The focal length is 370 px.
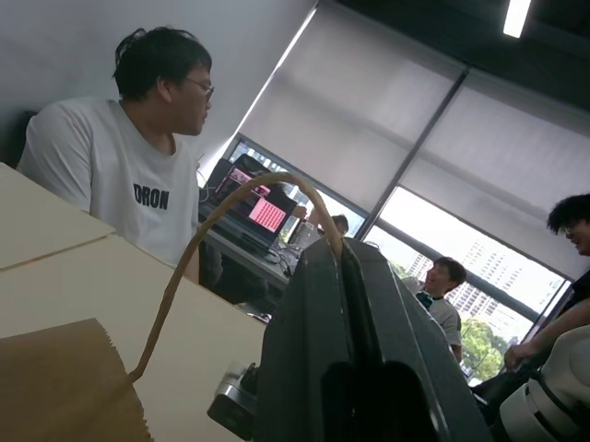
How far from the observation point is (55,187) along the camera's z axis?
0.847 m

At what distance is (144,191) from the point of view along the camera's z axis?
3.281 ft

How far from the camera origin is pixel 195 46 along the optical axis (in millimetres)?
940

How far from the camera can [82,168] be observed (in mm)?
884

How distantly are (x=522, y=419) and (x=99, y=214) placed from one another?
3.096ft

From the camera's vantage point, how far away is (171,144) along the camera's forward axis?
107.7 cm

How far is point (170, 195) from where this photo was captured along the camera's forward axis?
1078 mm

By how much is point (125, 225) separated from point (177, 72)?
1.377 feet

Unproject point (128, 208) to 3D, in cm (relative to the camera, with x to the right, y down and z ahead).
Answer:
(-43.3, -4.5, 96.2)

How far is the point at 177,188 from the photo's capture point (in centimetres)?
110.4

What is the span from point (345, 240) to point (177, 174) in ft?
3.584

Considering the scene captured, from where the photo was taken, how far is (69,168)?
0.863 meters

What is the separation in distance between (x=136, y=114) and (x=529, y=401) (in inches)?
40.07

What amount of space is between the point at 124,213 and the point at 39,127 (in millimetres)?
277

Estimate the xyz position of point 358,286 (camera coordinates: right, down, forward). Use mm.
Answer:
(12, 12, 69)

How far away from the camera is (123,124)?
963mm

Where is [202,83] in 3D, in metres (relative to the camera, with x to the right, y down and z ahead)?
(-0.238, -0.377, 0.959)

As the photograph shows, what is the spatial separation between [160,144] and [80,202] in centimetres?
27.9
